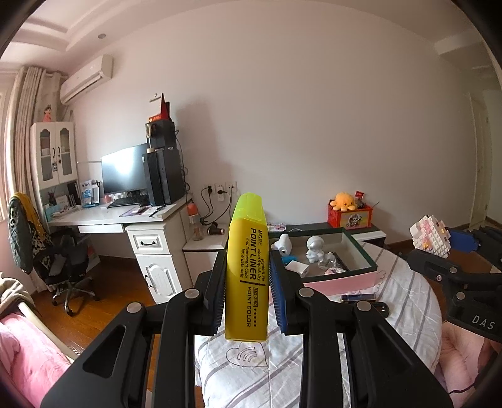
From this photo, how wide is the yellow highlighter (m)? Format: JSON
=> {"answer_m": 0.024}
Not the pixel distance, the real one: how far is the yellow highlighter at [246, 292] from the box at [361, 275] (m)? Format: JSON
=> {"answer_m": 0.361}
